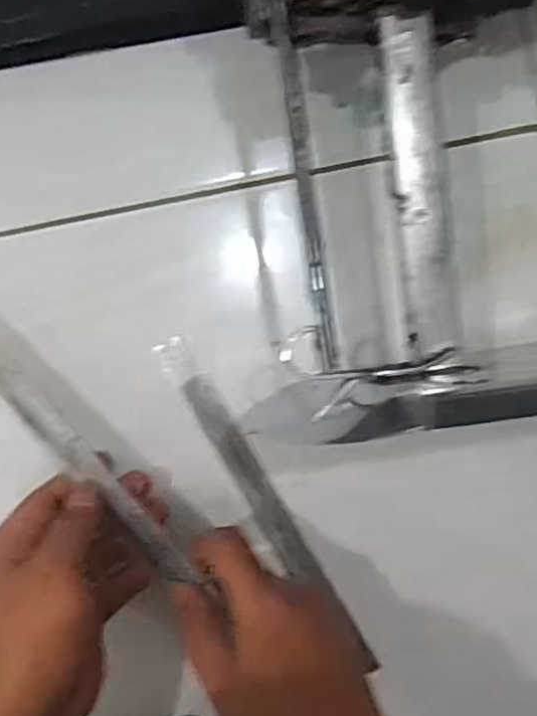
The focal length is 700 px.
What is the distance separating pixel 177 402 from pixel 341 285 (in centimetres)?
12.8

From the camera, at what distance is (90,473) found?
0.39 meters

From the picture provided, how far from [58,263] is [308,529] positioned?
22.4 centimetres

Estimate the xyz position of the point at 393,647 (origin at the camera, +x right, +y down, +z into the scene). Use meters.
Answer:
(0.079, 0.183, 0.447)

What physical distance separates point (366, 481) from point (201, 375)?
4.87 inches

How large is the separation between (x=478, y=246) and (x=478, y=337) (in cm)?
5.8

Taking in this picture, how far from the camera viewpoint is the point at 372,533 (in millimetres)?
449

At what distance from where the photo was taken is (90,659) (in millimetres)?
350

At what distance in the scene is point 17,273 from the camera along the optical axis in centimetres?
41.2

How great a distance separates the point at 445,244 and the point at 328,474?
162 mm

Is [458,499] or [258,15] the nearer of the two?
[258,15]

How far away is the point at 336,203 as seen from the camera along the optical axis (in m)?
0.44

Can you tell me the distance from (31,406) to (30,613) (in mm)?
113

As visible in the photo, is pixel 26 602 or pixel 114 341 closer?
pixel 26 602

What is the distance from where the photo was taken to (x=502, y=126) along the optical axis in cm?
45.4

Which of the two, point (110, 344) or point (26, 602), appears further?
point (110, 344)

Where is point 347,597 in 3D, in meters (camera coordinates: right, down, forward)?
(0.049, 0.151, 0.444)

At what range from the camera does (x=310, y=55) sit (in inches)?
16.80

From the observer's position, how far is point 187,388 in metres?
0.43

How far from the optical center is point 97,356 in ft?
1.39

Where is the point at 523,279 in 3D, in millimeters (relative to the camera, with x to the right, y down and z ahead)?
(162, -50, 452)
